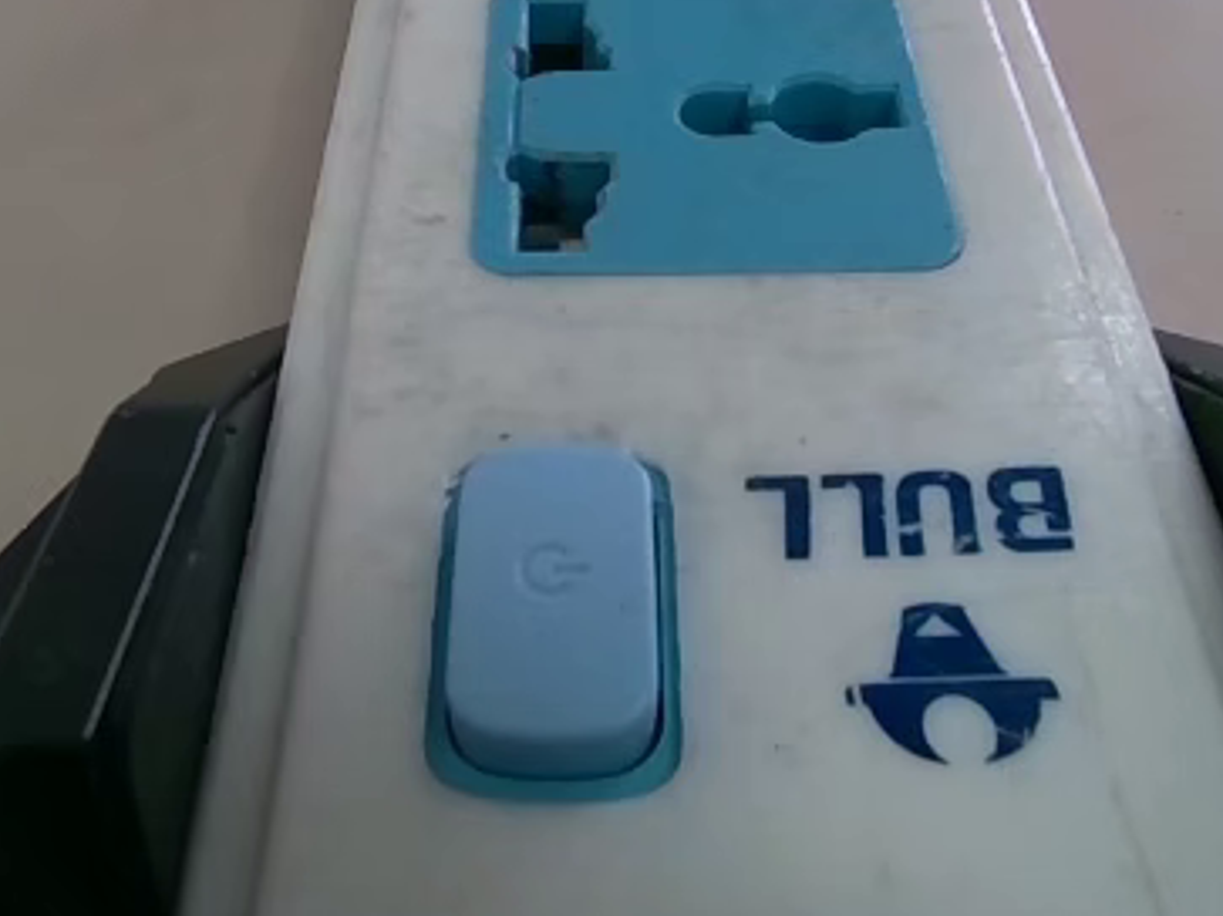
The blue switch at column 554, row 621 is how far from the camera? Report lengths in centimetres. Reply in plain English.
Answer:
The blue switch at column 554, row 621 sits 7.0 centimetres from the camera.
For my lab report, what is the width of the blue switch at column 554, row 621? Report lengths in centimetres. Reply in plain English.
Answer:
The real width of the blue switch at column 554, row 621 is roughly 1.3 centimetres.
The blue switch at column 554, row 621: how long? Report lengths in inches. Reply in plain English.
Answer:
The span of the blue switch at column 554, row 621 along its longest direction is 0.7 inches.
